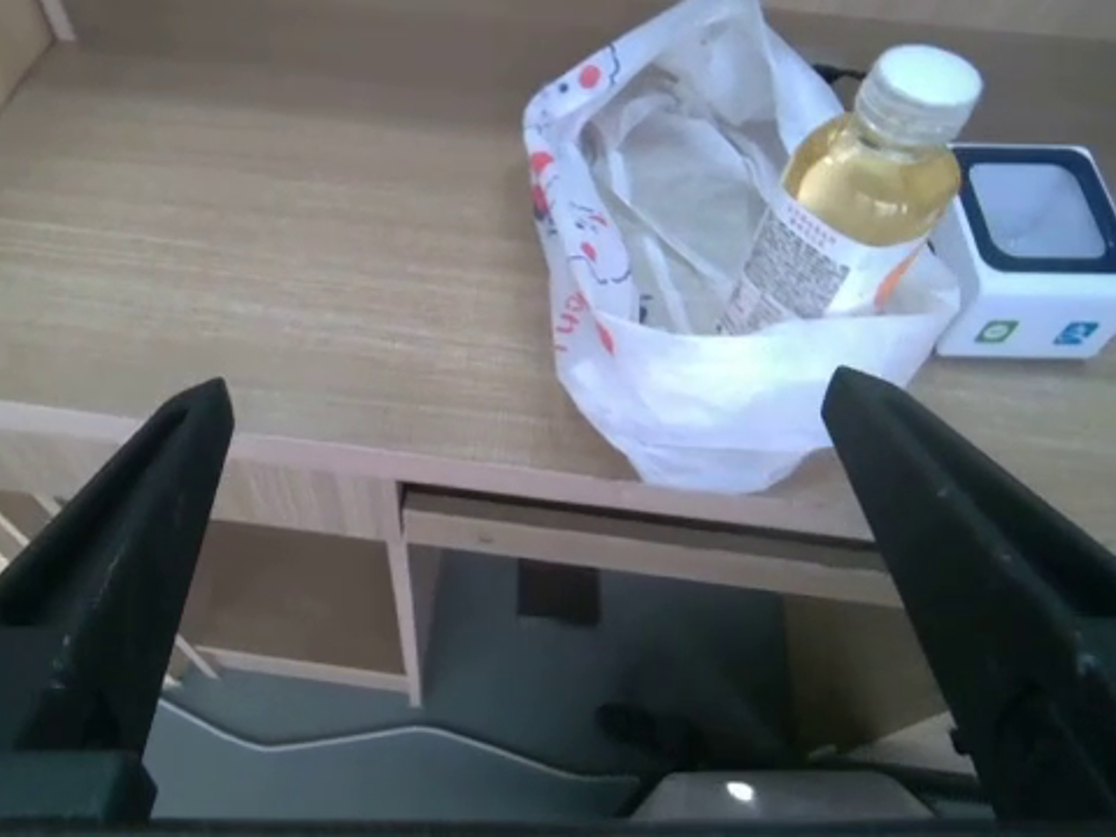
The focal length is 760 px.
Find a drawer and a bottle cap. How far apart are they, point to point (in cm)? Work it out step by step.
Drawer: pixel (310, 501), depth ≈ 49.3 cm
Bottle cap: pixel (921, 89), depth ≈ 28.2 cm
Gap in the image plane ≈ 31.9 cm
Depth gap = 49.3 − 28.2 = 21.1 cm
Total distance = √(gap in the image plane² + depth gap²) = √(31.9² + 21.1²) = 38.2 cm
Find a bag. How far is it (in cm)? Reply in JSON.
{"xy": [668, 129], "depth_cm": 52.6}
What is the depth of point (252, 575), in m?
0.96
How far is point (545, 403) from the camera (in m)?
0.42
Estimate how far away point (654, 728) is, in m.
1.01
